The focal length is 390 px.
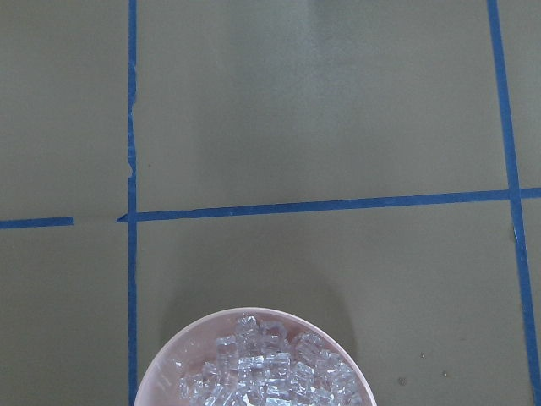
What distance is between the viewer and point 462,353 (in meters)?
0.39

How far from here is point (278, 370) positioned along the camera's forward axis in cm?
36.8

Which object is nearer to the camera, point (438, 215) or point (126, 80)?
point (438, 215)

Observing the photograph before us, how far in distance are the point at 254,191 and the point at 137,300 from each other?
177 mm

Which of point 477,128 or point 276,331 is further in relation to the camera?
point 477,128

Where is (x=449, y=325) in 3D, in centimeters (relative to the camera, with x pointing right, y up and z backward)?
(17.7, -12.3, -38.9)

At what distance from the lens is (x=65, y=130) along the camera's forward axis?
46.6 centimetres

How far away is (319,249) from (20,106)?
40.0 centimetres

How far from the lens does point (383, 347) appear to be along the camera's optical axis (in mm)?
395

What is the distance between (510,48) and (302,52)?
0.721 feet

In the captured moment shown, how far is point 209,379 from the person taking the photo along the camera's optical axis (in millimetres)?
380

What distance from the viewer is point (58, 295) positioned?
0.45 metres

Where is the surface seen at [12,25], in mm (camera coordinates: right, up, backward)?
(-328, 222, -491)

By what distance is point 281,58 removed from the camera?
44.1cm

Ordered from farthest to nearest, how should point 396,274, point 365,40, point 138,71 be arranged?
point 138,71
point 365,40
point 396,274

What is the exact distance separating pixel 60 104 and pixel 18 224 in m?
0.15

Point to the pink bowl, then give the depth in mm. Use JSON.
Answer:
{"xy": [183, 346], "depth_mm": 344}

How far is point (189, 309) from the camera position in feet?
1.39
